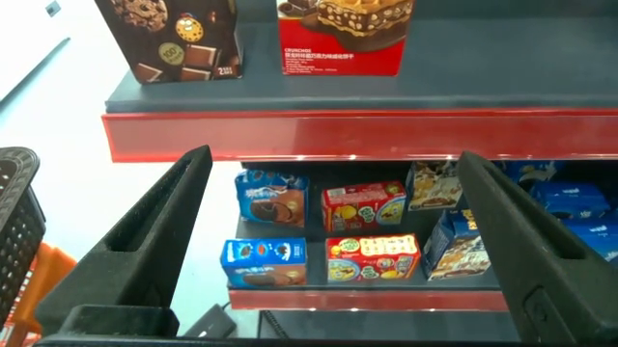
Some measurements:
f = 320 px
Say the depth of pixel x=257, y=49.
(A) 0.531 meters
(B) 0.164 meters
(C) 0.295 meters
(C) 0.295 meters

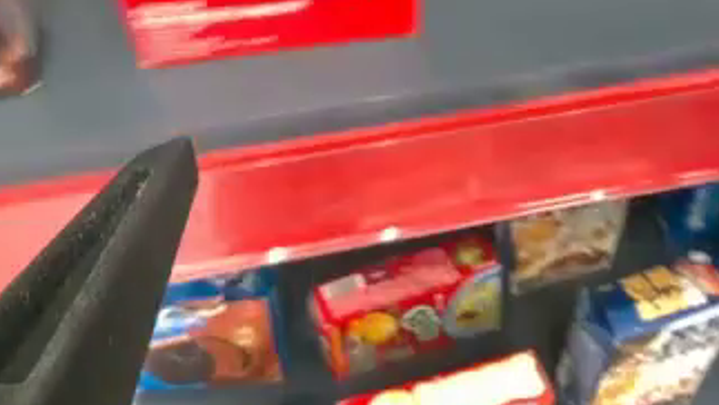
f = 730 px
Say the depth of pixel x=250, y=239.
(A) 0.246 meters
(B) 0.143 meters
(A) 0.246 meters

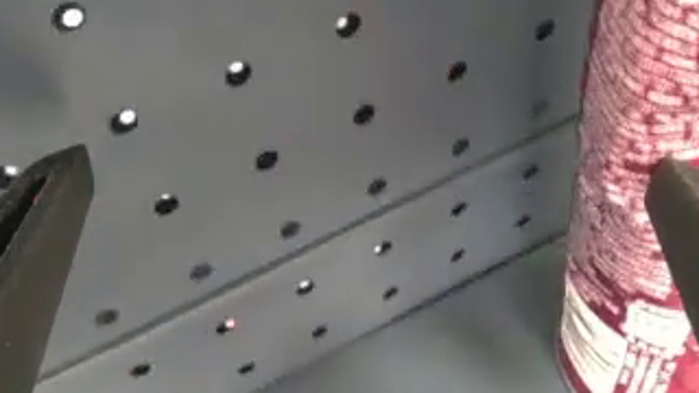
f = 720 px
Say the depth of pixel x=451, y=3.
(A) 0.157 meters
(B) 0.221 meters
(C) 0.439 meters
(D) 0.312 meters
(A) 0.157 meters

